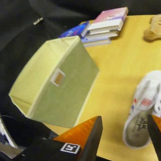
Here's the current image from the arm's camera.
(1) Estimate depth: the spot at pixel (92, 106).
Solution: 364 mm
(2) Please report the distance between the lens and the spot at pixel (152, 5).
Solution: 451 mm
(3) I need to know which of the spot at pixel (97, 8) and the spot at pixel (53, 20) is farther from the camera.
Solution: the spot at pixel (53, 20)
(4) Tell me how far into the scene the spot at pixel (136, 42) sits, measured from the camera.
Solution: 414 mm
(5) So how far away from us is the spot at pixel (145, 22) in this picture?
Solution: 461 mm
